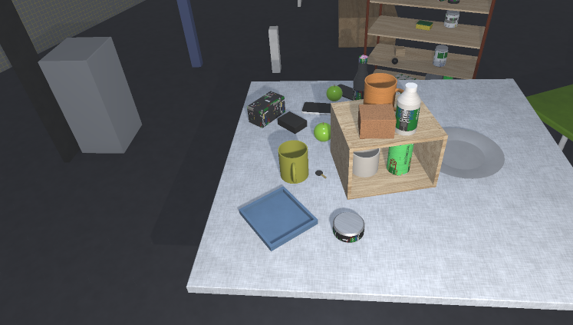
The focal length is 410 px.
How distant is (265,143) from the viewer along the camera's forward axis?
144.2 centimetres

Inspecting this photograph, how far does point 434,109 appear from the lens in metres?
1.53

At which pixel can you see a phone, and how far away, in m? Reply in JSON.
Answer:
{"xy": [316, 108], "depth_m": 1.575}

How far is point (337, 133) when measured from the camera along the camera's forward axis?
1223mm

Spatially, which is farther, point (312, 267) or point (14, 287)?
point (14, 287)

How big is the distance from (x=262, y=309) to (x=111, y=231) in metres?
0.89

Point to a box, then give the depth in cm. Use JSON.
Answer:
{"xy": [266, 109], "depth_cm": 148.7}

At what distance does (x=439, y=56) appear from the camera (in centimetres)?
259.3

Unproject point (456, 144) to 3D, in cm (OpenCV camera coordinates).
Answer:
(57.0, -5.9, 136.1)

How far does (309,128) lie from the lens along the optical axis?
1.49 metres

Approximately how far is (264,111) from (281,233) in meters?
0.53

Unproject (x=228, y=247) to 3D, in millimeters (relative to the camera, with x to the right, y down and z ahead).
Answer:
(-157, 229, 1100)

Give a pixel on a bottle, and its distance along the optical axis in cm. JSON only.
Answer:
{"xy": [407, 111], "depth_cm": 106.1}

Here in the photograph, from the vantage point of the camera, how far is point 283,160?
122.8 centimetres

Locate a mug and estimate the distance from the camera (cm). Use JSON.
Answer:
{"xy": [293, 166], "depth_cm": 120.3}

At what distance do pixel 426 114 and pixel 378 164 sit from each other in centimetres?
22.1

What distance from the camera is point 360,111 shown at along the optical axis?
110.7 centimetres

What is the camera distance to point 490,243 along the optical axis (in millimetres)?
1054

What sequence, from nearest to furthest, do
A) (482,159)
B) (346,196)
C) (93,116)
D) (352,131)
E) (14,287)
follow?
(352,131)
(346,196)
(482,159)
(14,287)
(93,116)

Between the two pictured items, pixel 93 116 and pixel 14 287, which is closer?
pixel 14 287

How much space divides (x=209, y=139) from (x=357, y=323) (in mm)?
1457
